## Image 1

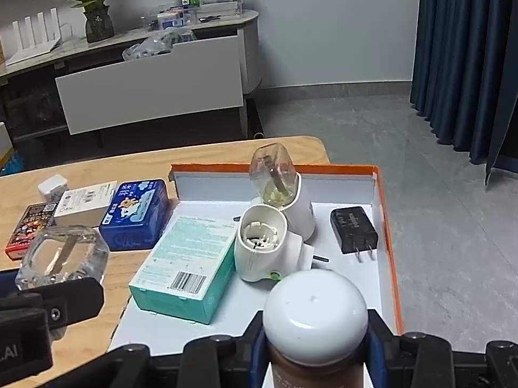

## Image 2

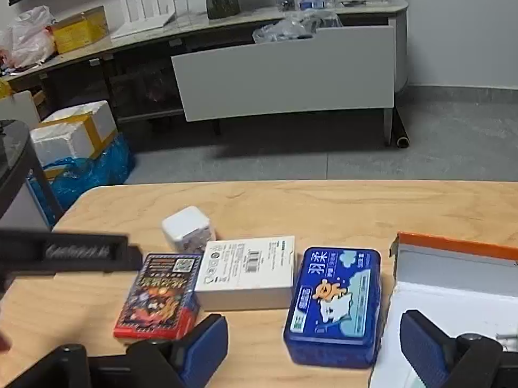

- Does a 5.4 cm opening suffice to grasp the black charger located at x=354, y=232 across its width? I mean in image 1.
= Yes
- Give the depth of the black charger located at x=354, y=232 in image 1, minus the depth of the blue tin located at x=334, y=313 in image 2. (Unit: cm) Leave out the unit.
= 11.5
